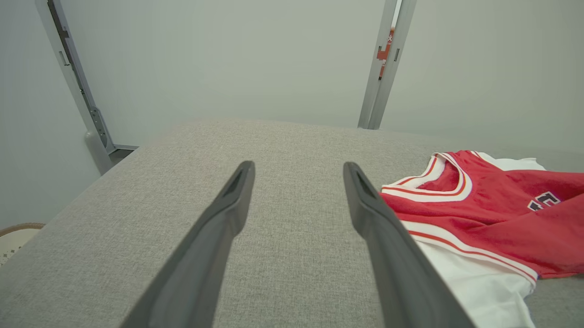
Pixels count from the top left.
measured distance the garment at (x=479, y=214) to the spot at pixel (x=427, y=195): 2.1 inches
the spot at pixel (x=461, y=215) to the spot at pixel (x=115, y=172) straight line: 17.8 inches
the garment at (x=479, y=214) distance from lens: 9.1 inches
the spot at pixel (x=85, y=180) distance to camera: 25.3 inches
